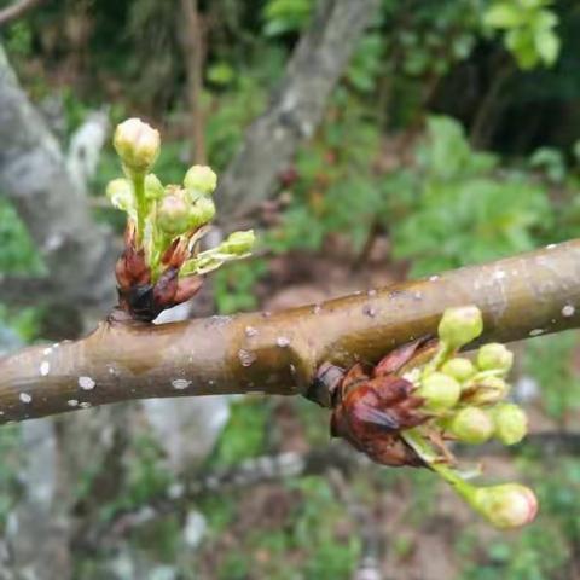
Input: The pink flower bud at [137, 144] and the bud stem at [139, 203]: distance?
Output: 9 mm.
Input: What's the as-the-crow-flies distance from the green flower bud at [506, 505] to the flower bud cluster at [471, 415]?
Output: 11 mm.
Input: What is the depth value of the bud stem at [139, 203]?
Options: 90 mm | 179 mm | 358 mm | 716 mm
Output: 179 mm
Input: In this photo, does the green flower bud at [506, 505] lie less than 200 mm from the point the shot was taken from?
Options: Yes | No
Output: Yes
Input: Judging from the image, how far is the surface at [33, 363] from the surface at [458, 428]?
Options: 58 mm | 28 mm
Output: 58 mm
